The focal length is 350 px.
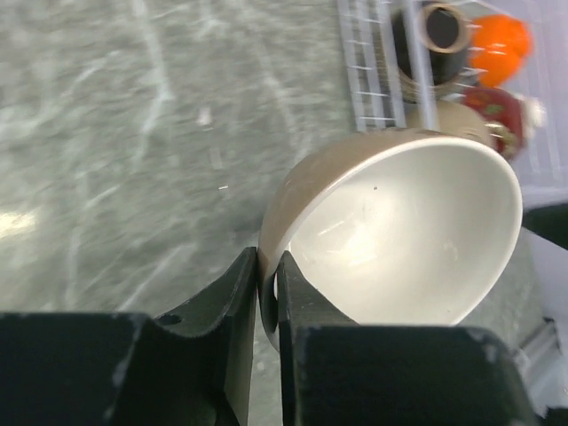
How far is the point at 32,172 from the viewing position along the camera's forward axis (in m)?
0.237

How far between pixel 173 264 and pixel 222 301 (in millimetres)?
210

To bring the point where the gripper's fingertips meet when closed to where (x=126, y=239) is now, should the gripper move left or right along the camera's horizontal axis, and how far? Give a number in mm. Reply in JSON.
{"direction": "left", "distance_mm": 114}

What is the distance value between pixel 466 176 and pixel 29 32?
0.968ft

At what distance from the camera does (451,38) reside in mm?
348

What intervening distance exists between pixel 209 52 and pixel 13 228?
0.695ft

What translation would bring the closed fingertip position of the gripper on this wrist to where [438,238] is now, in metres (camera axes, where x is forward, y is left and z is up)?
(0.027, -0.085, 0.006)

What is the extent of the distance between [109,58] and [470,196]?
273mm

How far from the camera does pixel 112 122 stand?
0.267 meters

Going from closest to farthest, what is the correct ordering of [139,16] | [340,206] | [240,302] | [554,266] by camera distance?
[240,302] → [340,206] → [139,16] → [554,266]

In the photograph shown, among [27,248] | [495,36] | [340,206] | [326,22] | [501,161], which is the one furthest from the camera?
[495,36]

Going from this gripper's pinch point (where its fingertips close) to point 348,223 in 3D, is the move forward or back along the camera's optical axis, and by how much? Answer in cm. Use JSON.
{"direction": "forward", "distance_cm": 3.6}

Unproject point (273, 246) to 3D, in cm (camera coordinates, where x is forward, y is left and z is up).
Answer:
(11.7, 0.3, -1.0)

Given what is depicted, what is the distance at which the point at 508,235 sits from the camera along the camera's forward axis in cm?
14.8

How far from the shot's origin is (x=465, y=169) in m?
0.143

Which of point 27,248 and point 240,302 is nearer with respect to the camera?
point 240,302

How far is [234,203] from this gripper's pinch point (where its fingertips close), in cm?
17.6

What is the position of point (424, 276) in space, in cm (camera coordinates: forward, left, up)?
(18.1, -7.4, -3.2)

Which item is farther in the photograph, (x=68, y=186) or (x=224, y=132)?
(x=224, y=132)

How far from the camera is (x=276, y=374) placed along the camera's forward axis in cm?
32.9

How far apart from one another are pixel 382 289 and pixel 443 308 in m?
0.032

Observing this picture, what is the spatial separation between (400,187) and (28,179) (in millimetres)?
241

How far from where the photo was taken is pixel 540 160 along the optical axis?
640 millimetres

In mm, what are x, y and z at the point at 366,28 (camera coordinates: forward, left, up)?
(440, -107, 238)

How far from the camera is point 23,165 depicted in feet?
0.768

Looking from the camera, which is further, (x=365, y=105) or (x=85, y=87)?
(x=365, y=105)

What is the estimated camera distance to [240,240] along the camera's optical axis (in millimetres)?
320
